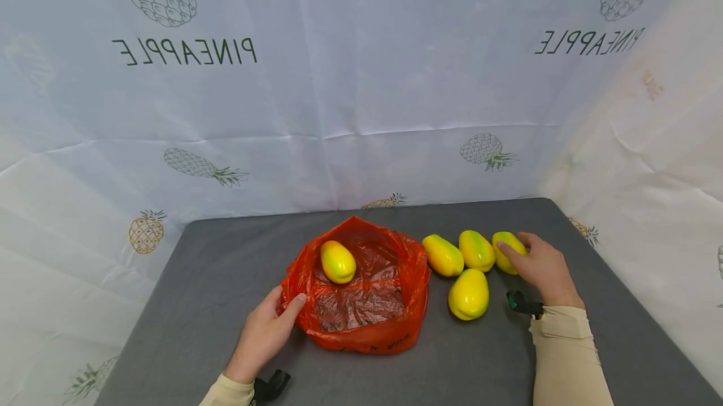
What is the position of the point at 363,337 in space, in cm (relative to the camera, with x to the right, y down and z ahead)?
(0.2, 24.3, 42.1)

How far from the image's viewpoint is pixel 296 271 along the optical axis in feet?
1.617

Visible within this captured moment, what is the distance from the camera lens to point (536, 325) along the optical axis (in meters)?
0.417

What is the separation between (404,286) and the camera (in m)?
0.531

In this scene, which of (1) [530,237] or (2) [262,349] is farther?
(1) [530,237]

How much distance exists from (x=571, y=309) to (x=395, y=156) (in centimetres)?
42.0

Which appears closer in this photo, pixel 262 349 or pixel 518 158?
pixel 262 349

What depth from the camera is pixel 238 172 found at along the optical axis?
566 mm

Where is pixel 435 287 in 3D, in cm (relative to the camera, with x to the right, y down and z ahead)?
(15.4, 19.7, 54.4)

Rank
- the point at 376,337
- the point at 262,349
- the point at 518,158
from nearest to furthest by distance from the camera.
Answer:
the point at 262,349, the point at 376,337, the point at 518,158

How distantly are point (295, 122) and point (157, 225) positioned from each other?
0.503m

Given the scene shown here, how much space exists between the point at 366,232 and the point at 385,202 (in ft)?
0.361

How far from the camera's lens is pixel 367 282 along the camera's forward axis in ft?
1.849

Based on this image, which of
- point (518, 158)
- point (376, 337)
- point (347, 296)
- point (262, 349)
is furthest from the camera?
point (518, 158)

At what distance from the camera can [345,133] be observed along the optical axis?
1.635 feet

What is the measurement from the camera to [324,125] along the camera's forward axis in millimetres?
473

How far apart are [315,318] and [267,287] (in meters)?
0.140

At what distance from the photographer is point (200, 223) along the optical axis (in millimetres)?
694

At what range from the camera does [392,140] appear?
1.752ft

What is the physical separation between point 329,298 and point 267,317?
0.522 ft

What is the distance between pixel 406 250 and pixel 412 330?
6.38 inches

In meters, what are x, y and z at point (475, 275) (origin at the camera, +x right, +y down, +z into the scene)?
(0.224, 0.161, 0.513)
